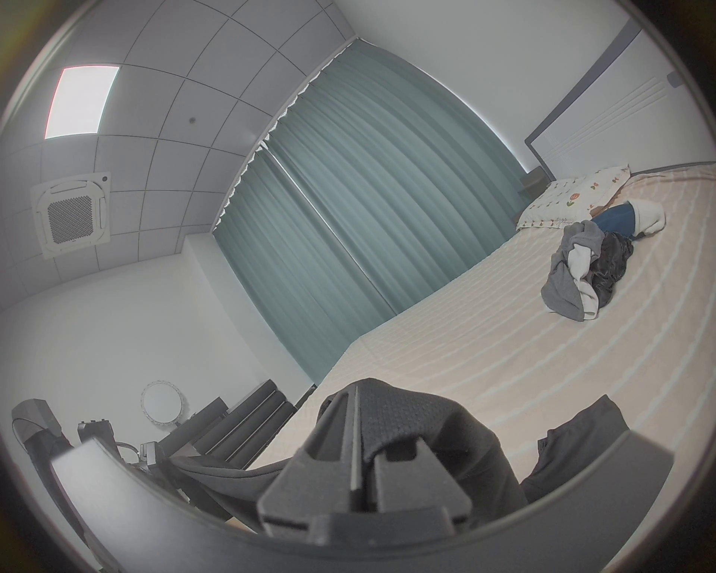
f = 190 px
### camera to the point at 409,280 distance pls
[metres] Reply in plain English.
1.73 m or so.

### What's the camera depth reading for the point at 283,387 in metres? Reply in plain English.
Around 2.24 m.

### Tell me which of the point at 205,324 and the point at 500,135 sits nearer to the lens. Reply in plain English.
The point at 500,135, it seems.

